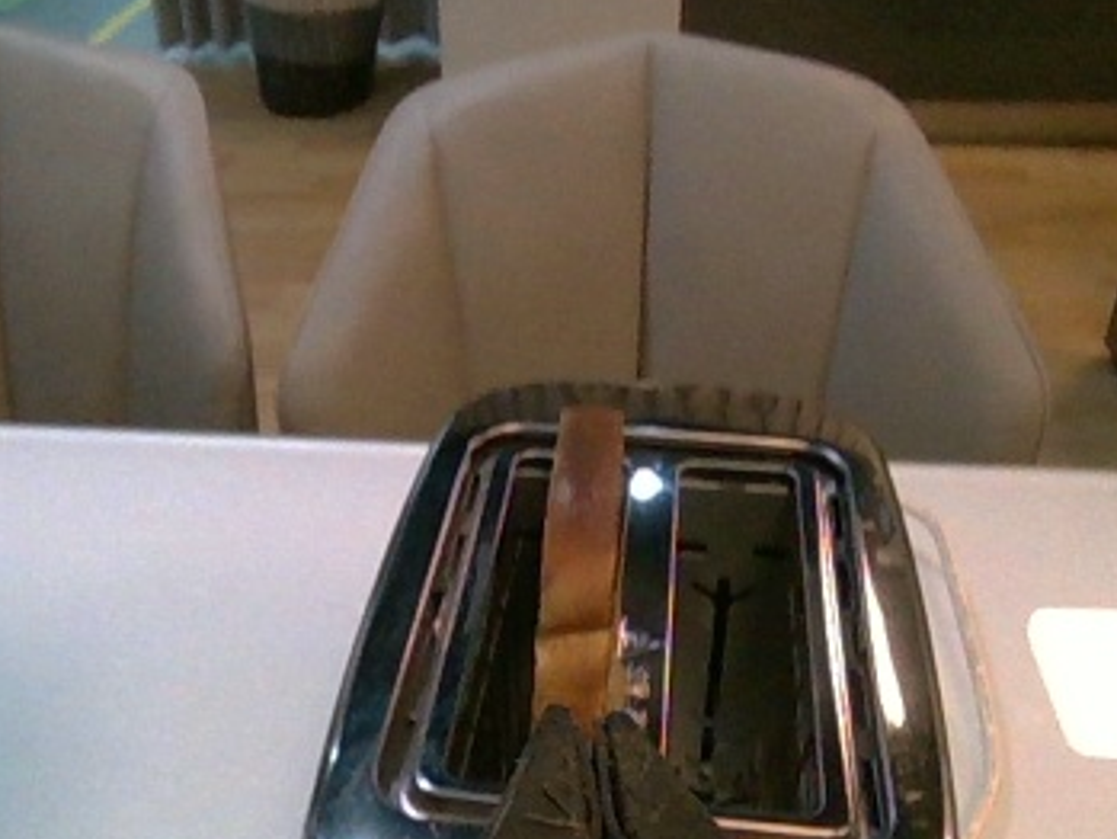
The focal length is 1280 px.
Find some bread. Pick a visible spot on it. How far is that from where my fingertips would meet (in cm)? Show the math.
Where the fingertips would meet: at (581, 752), depth: about 10.0 cm
Bread: at (584, 529), depth: about 31.7 cm
Forward = object depth - fingertip depth = 31.7 - 10.0 = 21.7 cm
Right of the fingertips: about 1.8 cm
Down from the fingertips: about -0.7 cm
Distance = sqrt(forward^2 + right^2 + down^2) = sqrt(21.7^2 + 1.8^2 + (-0.7)^2) = 21.8 cm
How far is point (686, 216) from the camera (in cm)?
88.6
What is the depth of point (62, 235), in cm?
95.6
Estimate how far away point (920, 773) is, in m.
0.300
